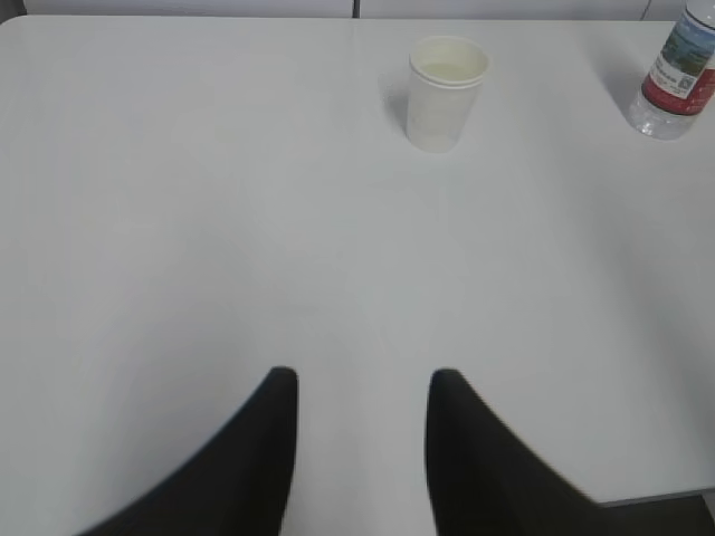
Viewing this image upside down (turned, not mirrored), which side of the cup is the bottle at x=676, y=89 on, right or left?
left

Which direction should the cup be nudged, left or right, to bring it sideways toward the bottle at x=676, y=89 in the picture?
right

